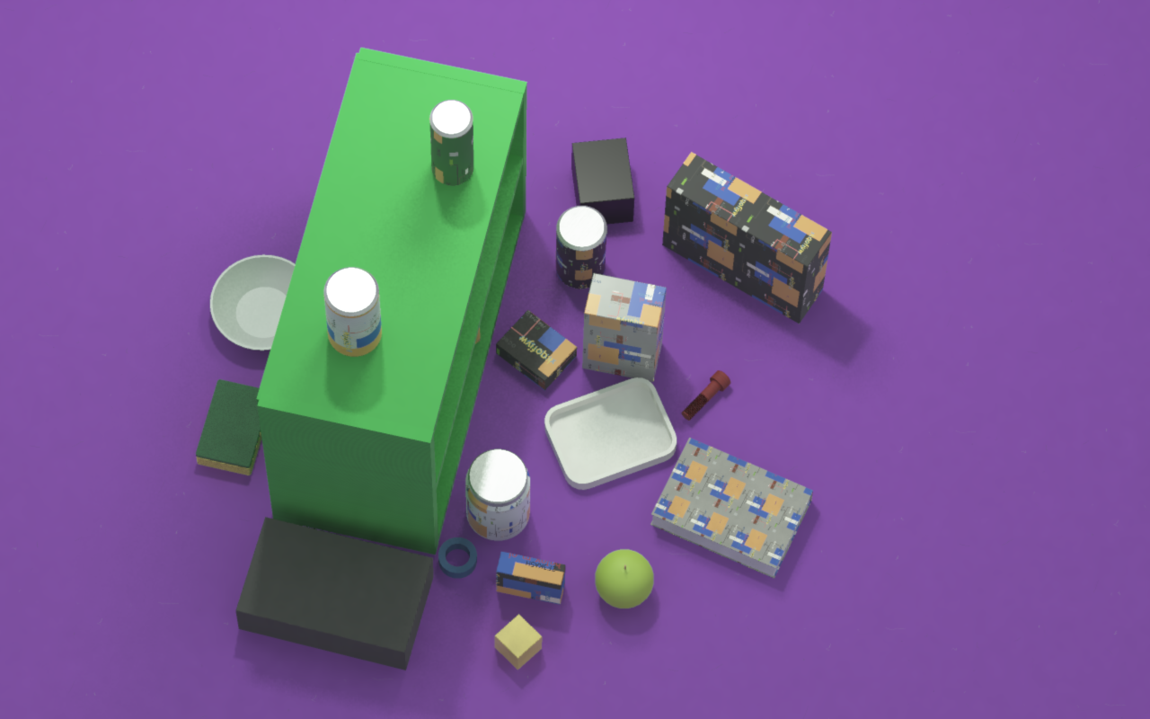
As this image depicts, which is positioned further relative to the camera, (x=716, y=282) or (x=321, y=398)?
(x=716, y=282)

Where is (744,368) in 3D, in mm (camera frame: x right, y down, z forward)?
(223, 12, 5316)

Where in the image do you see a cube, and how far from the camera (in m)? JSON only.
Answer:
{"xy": [517, 642], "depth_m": 5.103}

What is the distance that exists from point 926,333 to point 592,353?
1.478ft

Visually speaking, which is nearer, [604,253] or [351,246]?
[351,246]

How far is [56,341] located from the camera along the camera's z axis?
5319 mm

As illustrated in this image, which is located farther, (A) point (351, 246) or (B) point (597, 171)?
(B) point (597, 171)

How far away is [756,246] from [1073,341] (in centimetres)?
45.6

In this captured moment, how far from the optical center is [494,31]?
5.528 m

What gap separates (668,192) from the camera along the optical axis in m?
5.249

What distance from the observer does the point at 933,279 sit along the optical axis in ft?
17.639

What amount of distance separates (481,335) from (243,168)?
0.412 meters

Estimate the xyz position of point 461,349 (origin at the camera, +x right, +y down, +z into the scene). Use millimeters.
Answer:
(-144, -13, 5117)

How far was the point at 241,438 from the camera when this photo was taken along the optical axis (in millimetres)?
5230

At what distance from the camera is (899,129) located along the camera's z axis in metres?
5.471

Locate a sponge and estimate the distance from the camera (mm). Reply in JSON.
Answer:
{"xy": [231, 429], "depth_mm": 5236}

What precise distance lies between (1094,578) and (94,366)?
1.335 m

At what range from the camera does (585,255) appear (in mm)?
5269

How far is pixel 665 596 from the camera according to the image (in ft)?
16.989
